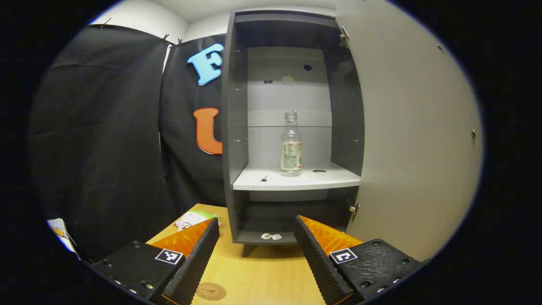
1. which one is more distant pixel 281,64 or pixel 157,185
Pixel 157,185 lies farther out.
2. From this vantage point, how far off is pixel 238,240?
Around 14.6 inches.
3. Pixel 249,164 or pixel 209,201, farther from camera?
Pixel 209,201 is more distant.
4. How far does pixel 157,185 sit from pixel 201,235?
About 36.6 inches.
